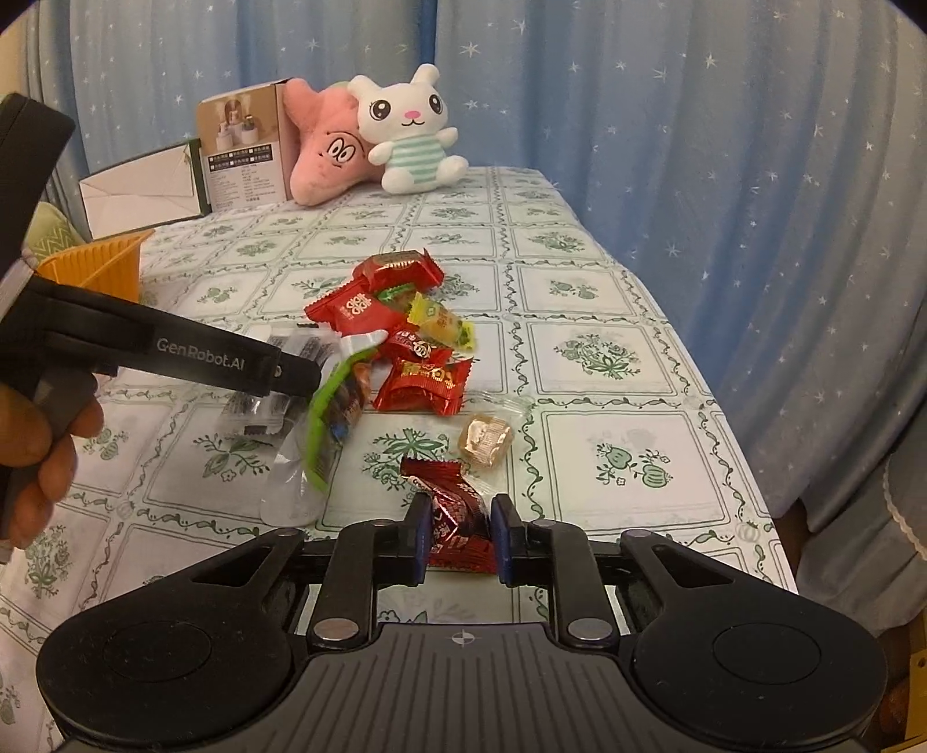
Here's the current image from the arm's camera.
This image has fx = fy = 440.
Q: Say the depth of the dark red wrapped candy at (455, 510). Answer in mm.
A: 137
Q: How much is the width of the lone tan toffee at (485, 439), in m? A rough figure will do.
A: 0.02
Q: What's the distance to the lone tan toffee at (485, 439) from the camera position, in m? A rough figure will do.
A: 0.20
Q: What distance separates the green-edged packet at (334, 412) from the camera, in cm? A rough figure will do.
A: 20
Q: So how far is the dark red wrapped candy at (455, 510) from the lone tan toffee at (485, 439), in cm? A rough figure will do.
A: 7
